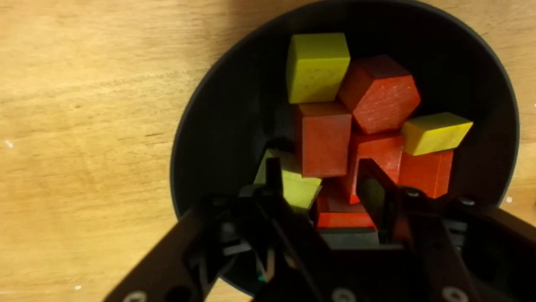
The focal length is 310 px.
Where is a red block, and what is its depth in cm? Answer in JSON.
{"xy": [325, 144], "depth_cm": 16.9}
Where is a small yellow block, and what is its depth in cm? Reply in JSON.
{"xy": [438, 134], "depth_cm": 16.6}
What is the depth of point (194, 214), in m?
0.109
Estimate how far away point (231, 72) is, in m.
0.154
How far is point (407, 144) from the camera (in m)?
0.175
